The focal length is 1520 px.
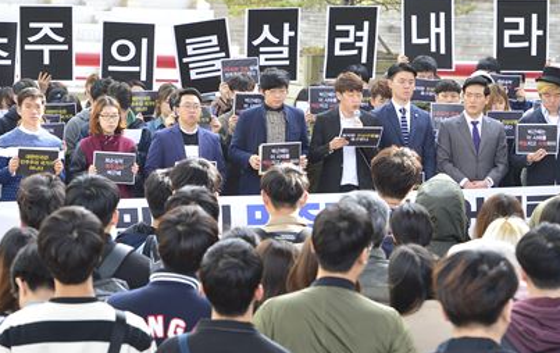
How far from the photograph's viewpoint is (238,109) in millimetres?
13926

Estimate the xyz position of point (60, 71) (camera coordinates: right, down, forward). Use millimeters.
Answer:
(-2251, -1075, 15613)

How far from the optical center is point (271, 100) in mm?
12731

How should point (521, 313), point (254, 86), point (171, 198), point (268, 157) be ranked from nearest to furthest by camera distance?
point (521, 313)
point (171, 198)
point (268, 157)
point (254, 86)

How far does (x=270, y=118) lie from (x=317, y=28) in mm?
31509

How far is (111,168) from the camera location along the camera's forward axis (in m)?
11.8

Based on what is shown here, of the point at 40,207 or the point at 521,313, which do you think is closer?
the point at 521,313

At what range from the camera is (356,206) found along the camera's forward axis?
5905 millimetres

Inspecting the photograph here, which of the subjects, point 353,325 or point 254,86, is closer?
point 353,325

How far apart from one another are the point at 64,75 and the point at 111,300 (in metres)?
9.79

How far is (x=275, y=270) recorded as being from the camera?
6414 mm

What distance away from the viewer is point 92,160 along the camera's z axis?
1231cm

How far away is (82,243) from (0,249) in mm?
935

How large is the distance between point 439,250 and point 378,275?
250 cm

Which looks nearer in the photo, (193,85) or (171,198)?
(171,198)

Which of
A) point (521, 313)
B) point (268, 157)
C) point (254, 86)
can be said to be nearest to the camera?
point (521, 313)

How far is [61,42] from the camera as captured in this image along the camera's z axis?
51.4ft

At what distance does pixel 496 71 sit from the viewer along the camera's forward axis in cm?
1689

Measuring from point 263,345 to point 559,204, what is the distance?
7.00 feet

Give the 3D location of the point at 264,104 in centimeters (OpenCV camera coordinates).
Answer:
(-13, -61, 1289)

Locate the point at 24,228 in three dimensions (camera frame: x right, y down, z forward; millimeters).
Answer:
(-1110, 226, 6592)

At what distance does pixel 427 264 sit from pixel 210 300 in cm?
104

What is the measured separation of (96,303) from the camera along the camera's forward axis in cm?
558
